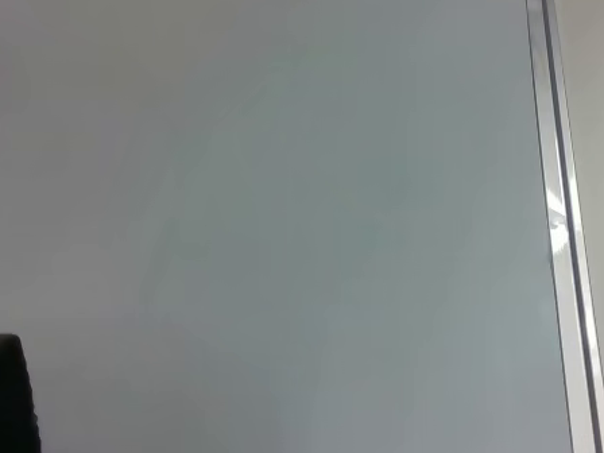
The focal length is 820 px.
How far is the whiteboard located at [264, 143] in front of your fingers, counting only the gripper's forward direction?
The whiteboard located at [264, 143]: 33.2 cm.

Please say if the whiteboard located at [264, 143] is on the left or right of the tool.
Left, as far as I can tell.

